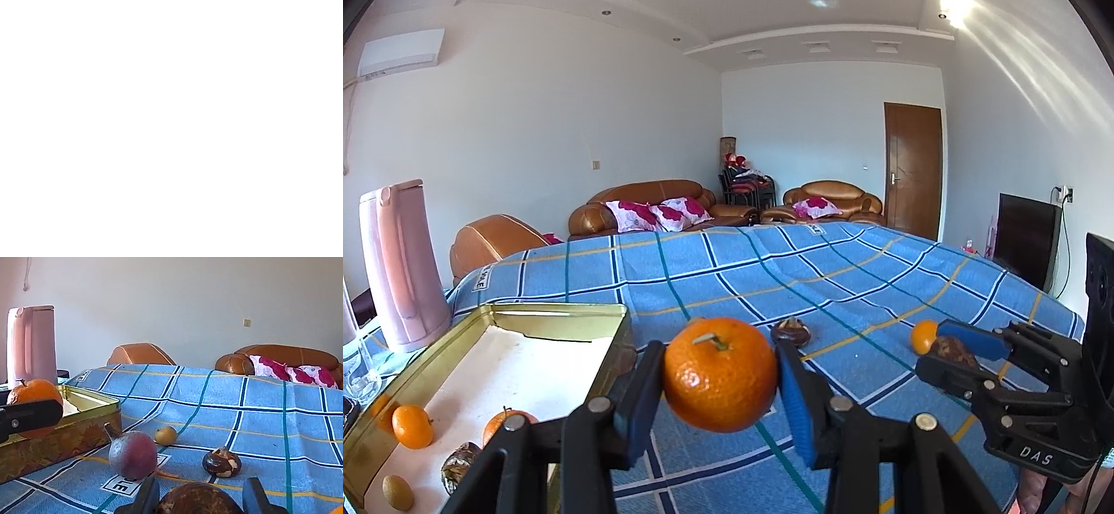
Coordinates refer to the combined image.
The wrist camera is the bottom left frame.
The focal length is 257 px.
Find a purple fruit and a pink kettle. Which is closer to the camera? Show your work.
Purple fruit: at (132, 454), depth ≈ 23.3 cm
Pink kettle: at (31, 348), depth ≈ 46.7 cm
Comparison: 23.3 < 46.7
Closer: purple fruit
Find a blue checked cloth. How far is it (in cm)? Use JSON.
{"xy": [322, 432], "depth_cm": 37.9}
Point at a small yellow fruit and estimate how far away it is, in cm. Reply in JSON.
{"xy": [166, 434], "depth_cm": 32.6}
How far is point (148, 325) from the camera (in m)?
2.531
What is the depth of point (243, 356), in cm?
272.6
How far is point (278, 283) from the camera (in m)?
2.909
